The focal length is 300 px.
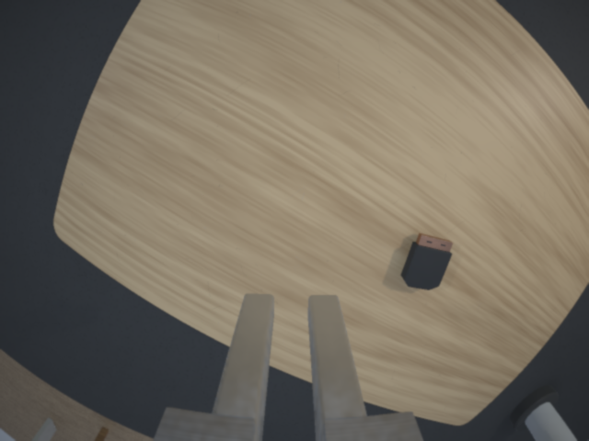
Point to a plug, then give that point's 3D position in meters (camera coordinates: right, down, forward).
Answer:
[426, 262], at (0.106, 0.034, 0.221)

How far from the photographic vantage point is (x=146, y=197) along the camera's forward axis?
0.730 feet

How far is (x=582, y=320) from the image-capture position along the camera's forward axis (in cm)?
26.1

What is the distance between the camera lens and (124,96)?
0.654ft

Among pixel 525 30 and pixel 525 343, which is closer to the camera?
pixel 525 30

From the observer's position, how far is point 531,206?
8.58 inches

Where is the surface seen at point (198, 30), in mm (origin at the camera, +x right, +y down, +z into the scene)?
(-73, -144, 186)

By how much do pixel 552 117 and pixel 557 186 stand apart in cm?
6.9

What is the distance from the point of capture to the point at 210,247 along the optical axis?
233mm

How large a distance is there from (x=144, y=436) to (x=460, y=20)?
2.35 metres

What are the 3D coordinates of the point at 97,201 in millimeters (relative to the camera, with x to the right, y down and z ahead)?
(-175, -17, 224)

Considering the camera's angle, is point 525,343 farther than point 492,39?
Yes

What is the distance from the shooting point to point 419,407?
0.29 meters

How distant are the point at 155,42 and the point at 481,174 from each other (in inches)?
11.21

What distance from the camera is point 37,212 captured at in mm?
231

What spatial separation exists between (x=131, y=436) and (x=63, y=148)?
221.2cm

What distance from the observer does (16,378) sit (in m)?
1.42

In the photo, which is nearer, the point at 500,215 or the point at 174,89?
the point at 174,89
